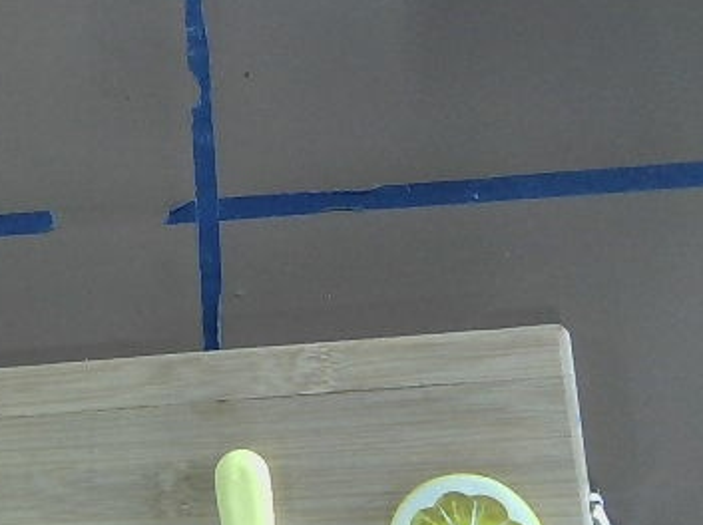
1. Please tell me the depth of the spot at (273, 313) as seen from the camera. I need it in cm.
39.1 cm
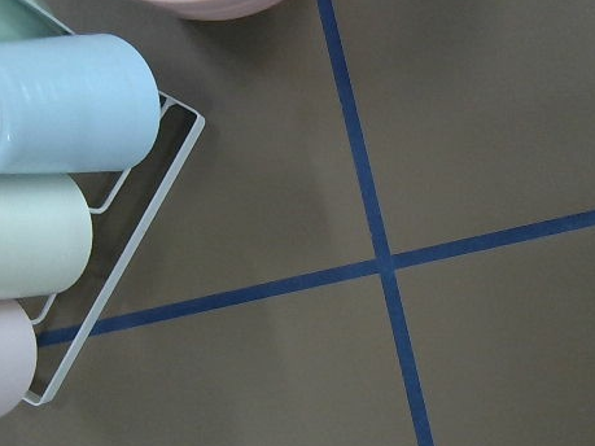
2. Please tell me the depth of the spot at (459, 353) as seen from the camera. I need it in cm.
38.1 cm
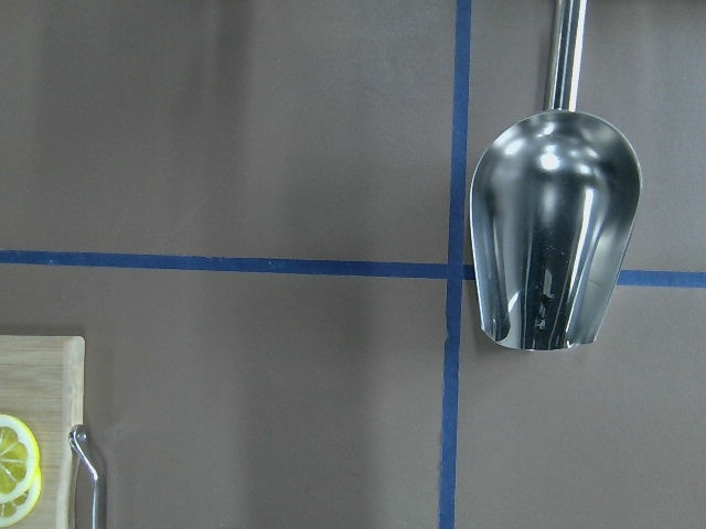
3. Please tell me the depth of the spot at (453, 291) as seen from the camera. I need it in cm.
34.3 cm
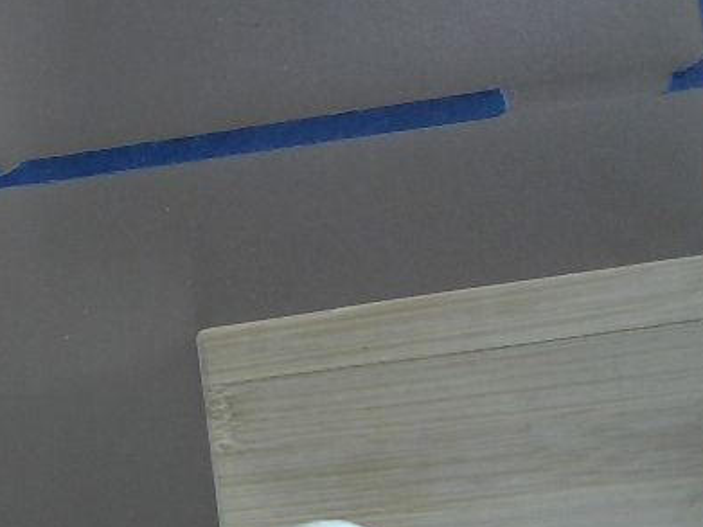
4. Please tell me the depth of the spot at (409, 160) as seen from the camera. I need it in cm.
30.0 cm
